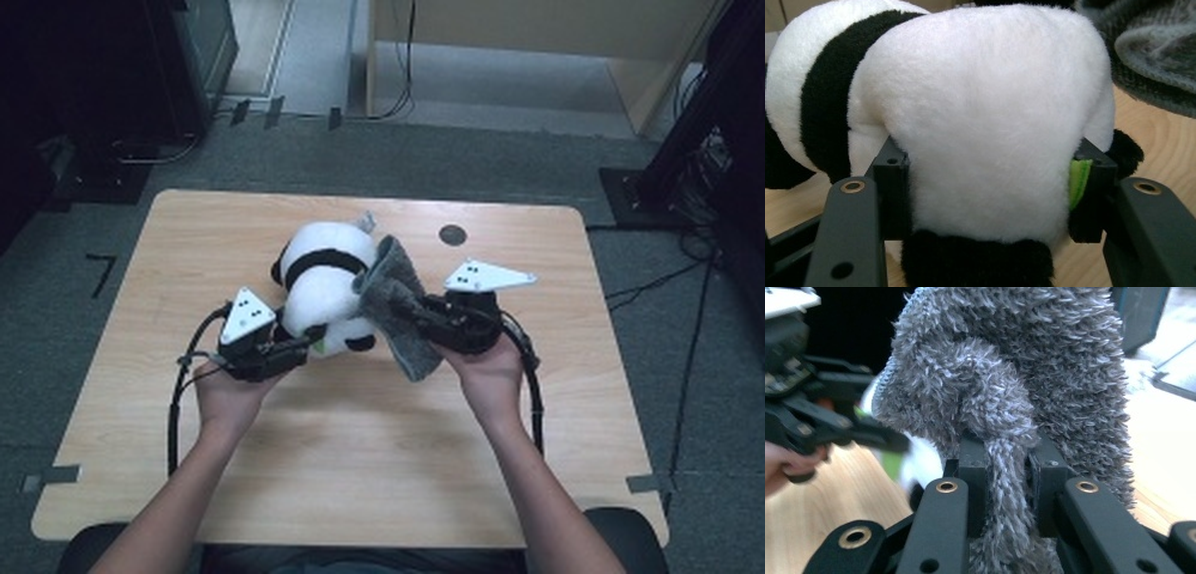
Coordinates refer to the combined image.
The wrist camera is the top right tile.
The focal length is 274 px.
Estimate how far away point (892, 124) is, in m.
0.081
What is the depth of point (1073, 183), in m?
0.075
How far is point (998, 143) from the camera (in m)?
0.073
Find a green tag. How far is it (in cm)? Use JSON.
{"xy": [1079, 181], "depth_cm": 7.5}
